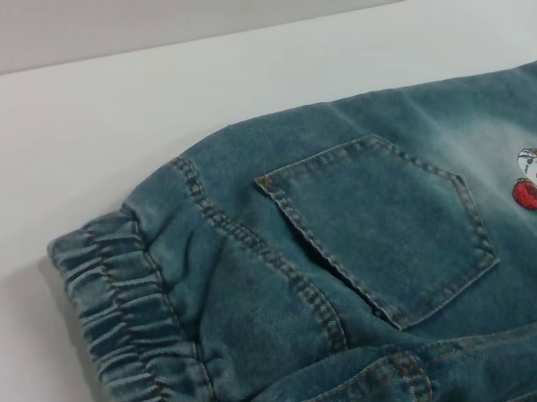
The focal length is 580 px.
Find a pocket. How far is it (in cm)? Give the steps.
Pixel: (394, 221)
Edges: (332, 148), (455, 295)
Size in pixels = sqrt((455 - 332)^2 + (295 - 148)^2) = 192 px
Actual size: about 13.3 cm
Distance from the camera = focal length * actual size / size in pixels = 580 * 13.3 / 192 = 40.2 cm
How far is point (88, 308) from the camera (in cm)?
28.6
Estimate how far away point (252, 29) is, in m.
0.49
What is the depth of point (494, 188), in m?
0.45
